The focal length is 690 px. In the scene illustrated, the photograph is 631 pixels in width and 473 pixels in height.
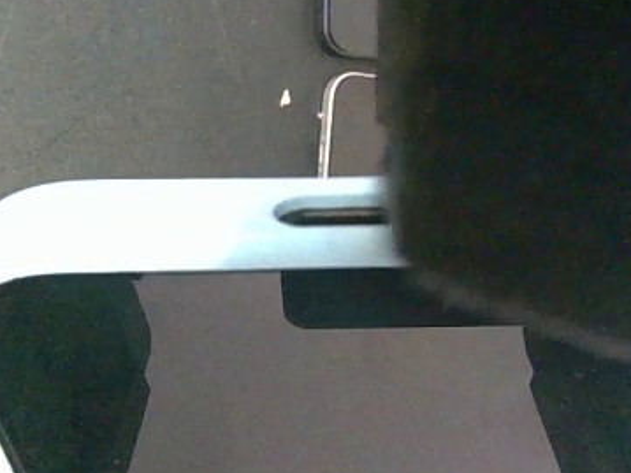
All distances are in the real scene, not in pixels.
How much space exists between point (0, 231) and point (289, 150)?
9.69 inches

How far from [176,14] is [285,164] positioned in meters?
0.07

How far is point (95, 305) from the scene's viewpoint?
72 millimetres

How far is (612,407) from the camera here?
78mm

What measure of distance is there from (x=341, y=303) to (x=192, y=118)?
0.23 metres

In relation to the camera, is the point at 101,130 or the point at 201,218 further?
the point at 101,130

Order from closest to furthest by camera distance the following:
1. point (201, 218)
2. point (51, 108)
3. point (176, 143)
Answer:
point (201, 218)
point (51, 108)
point (176, 143)

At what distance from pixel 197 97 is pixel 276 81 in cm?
3.5

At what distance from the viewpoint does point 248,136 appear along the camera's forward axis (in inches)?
11.41

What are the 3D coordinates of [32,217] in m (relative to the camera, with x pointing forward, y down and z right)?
(0.057, -0.002, -0.023)

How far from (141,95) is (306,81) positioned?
71mm

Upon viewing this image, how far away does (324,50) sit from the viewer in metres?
0.30

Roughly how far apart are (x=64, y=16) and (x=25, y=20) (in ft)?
0.04

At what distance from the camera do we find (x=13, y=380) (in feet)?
0.22

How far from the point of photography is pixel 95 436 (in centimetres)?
8.1

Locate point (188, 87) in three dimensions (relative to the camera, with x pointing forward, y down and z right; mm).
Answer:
(275, -58, -49)

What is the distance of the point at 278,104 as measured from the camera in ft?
0.96

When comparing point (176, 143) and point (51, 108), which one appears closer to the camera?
point (51, 108)

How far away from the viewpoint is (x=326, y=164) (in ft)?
1.00

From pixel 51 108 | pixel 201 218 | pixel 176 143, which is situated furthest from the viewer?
pixel 176 143

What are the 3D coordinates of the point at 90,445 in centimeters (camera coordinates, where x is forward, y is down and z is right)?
(8.1, 2.5, -2.7)

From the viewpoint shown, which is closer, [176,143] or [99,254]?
[99,254]

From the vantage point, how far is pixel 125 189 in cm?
5.9
